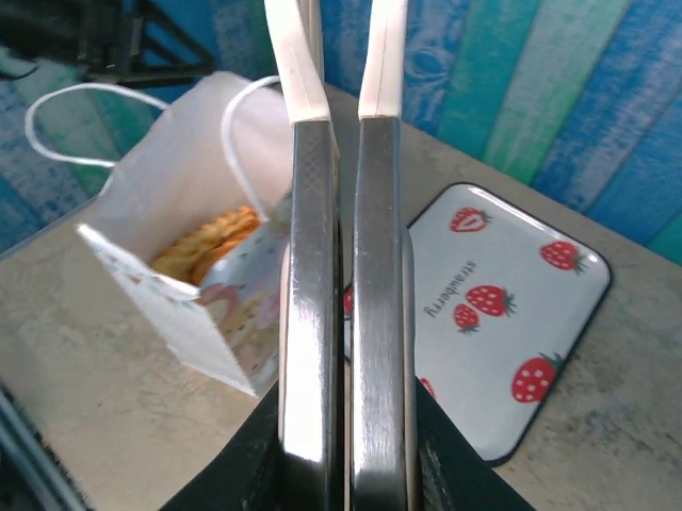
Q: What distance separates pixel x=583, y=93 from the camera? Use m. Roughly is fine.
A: About 0.56 meters from the camera.
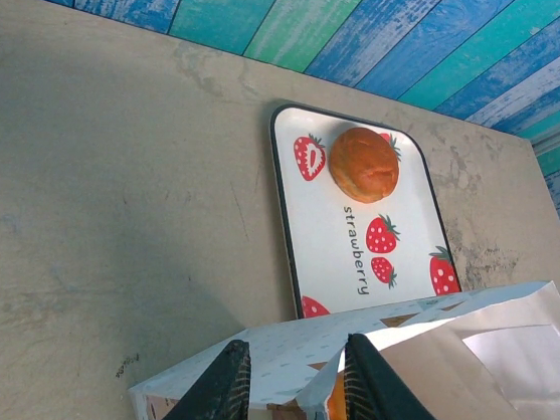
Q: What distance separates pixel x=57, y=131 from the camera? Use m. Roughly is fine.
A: About 0.34 meters from the camera.
